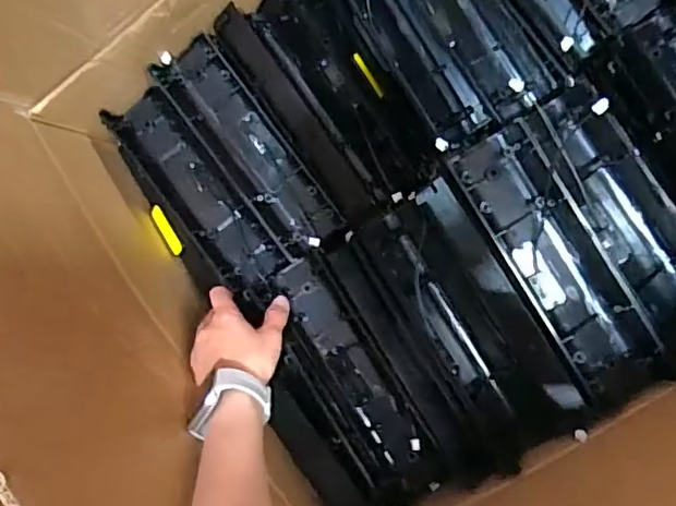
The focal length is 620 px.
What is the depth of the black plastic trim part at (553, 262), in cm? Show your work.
Edges: (477, 143), (634, 384)
Actual size ≈ 24.7 cm
Apparent size = √((634 − 477)² + (384 − 143)²) = 288 px
Distance = focal length × actual size / apparent size = 620 × 24.7 / 288 = 53.2 cm
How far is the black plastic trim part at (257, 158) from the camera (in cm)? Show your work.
Edges: (180, 54), (323, 238)
Actual size ≈ 24.1 cm
Apparent size = √((323 − 180)² + (238 − 54)²) = 233 px
Distance = focal length × actual size / apparent size = 620 × 24.1 / 233 = 64.1 cm
